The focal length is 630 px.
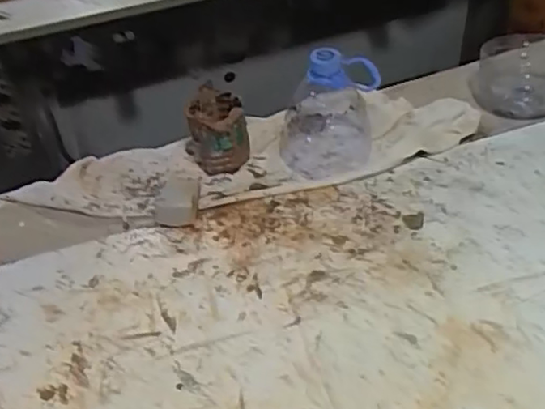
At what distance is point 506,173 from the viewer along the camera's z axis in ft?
2.22

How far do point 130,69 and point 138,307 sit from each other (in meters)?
1.35

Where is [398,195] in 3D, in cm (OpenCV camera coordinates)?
(13.0, -0.9, 66.3)

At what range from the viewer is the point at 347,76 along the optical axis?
0.67 m

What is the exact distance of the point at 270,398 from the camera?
0.49 m

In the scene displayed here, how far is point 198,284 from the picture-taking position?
58.7cm

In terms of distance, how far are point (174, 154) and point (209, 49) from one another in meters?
1.02

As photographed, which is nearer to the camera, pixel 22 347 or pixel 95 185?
pixel 22 347

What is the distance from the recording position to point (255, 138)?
0.75 meters

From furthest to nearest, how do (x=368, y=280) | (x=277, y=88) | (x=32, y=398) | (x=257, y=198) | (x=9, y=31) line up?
(x=277, y=88)
(x=9, y=31)
(x=257, y=198)
(x=368, y=280)
(x=32, y=398)

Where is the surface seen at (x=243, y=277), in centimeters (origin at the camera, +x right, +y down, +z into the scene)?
(-2.7, 6.8, 58.9)

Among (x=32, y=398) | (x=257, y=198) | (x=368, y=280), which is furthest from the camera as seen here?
(x=257, y=198)

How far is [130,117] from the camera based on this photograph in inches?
67.12

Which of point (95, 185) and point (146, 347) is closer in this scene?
point (146, 347)

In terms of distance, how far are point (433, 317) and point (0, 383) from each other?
365 millimetres

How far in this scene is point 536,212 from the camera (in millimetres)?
632

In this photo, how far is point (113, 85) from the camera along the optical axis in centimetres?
182.4

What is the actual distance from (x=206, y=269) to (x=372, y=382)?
0.628ft

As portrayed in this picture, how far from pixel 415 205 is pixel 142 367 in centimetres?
31.6

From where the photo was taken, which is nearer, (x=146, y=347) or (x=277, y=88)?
(x=146, y=347)

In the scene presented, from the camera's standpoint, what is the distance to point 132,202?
0.69 metres

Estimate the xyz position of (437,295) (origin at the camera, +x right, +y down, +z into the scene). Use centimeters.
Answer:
(14.4, 7.9, 55.8)

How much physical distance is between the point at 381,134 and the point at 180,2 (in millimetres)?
671
